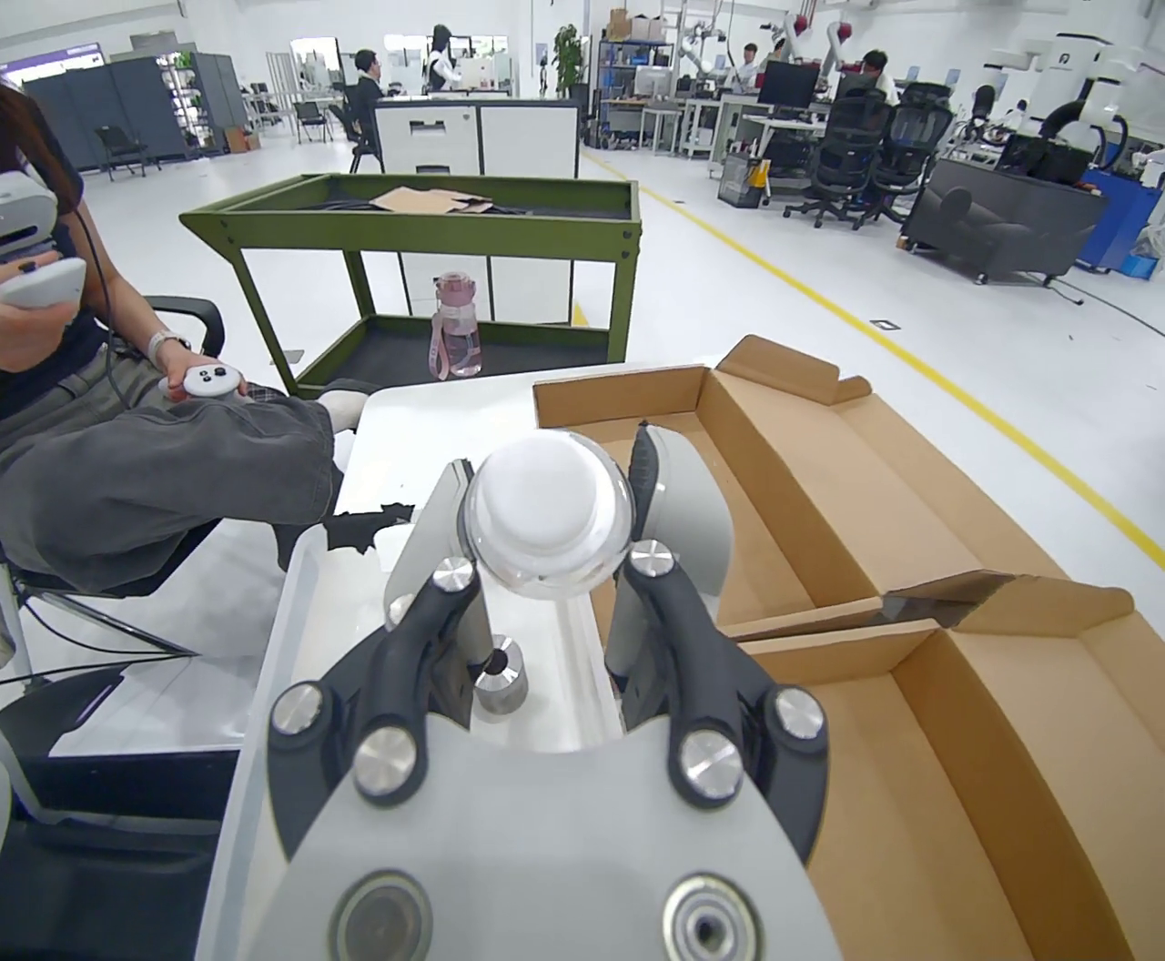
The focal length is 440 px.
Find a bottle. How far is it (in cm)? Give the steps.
Location: (455, 348)
Endpoints: (432, 326), (477, 326)
Size in the image = 477 − 432 = 45 px
Actual size ≈ 9.5 cm
Depth = focal length × actual size / size in the image = 440 × 9.5 / 45 = 92.9 cm
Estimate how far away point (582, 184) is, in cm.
83.0
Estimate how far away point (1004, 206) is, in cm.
229.5
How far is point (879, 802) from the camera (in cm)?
25.9
